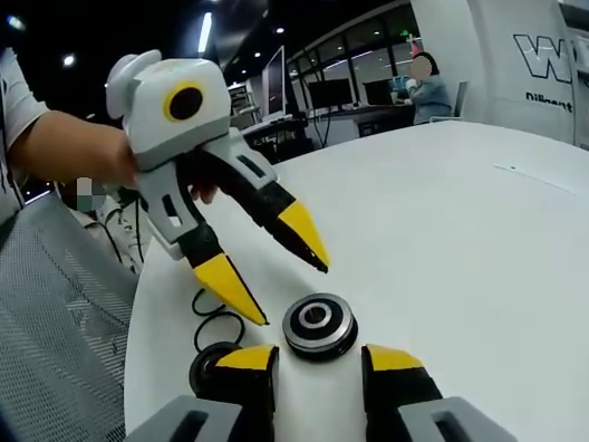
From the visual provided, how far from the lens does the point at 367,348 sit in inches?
3.65

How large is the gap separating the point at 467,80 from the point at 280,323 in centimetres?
229.7

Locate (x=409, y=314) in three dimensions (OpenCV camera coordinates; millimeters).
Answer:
(72, 58, 127)

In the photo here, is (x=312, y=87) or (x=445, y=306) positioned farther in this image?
(x=312, y=87)

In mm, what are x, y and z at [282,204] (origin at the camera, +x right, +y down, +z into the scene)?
(-8, -11, 154)

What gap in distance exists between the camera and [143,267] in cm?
29.7

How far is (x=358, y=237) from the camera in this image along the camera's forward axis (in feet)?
0.72

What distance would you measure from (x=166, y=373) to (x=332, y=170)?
0.41 metres

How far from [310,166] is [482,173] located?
0.34 meters

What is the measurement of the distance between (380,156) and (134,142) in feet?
1.48

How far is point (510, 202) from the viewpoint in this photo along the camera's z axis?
19.5 cm

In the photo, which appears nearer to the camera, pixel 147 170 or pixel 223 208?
pixel 147 170

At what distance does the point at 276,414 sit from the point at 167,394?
0.08 metres

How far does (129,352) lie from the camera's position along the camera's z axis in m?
0.15

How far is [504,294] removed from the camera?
107mm

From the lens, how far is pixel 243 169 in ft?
0.53

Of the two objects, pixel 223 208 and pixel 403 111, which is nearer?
pixel 223 208

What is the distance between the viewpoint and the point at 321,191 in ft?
1.16

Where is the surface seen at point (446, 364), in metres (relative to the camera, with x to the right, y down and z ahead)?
(0.080, 0.075, 0.088)

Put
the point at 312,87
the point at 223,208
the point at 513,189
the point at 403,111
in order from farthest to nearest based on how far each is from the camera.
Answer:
the point at 312,87 > the point at 403,111 > the point at 223,208 > the point at 513,189

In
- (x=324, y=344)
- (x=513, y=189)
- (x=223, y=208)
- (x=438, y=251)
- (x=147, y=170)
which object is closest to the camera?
(x=324, y=344)

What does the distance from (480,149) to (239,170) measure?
20.93 inches

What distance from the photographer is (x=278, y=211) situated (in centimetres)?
15.1
